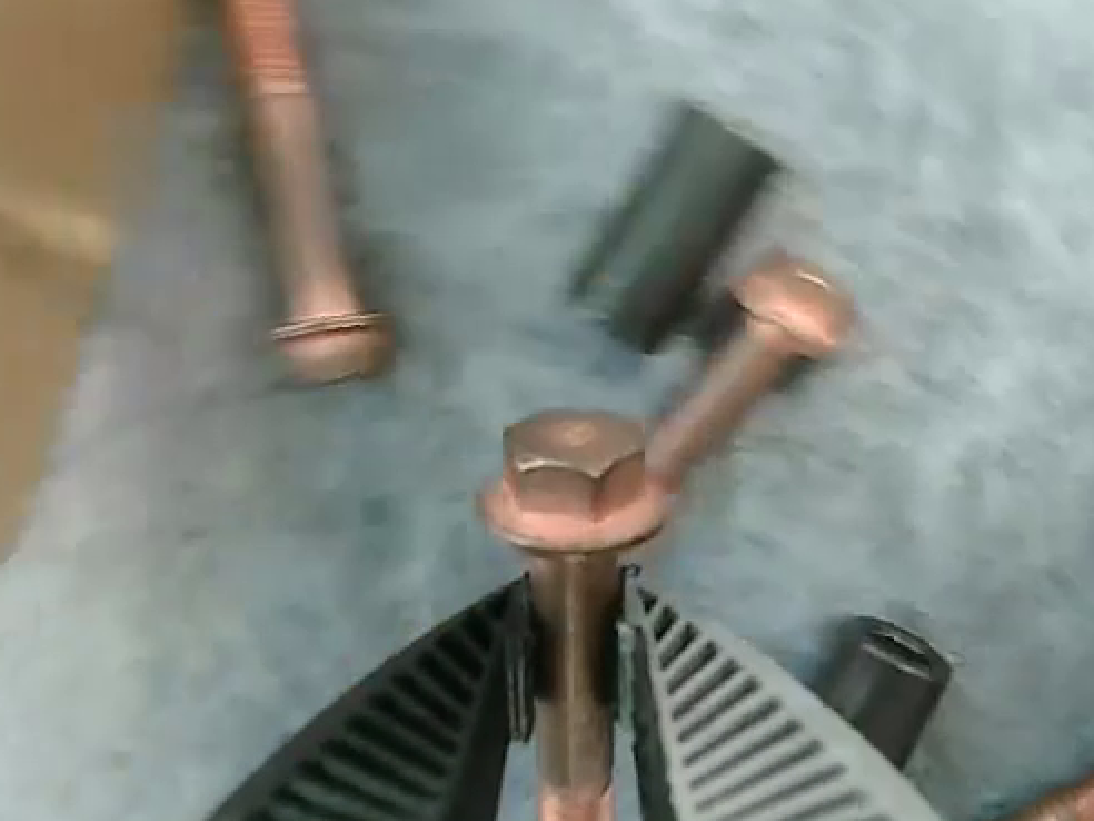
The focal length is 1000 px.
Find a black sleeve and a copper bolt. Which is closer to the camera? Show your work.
Black sleeve: at (677, 225), depth: about 14.6 cm
Copper bolt: at (572, 510), depth: about 10.8 cm
Depths: 10.8 < 14.6
Closer: copper bolt
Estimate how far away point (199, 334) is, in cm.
18.6
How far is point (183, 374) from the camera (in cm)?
18.8
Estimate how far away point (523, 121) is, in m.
0.168
